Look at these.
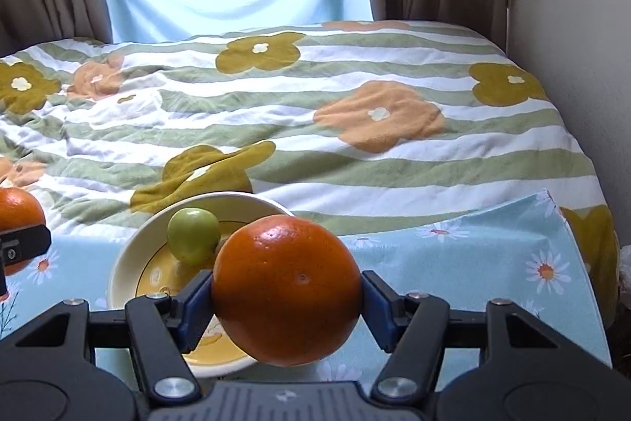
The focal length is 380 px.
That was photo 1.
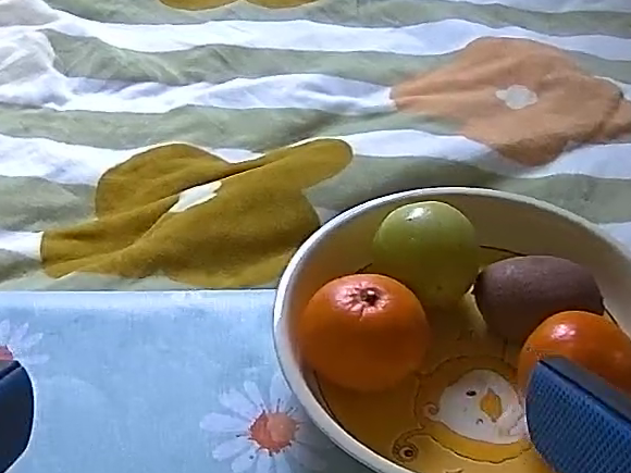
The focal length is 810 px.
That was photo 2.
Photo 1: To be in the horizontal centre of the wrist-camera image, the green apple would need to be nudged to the right.
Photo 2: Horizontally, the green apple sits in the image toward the right.
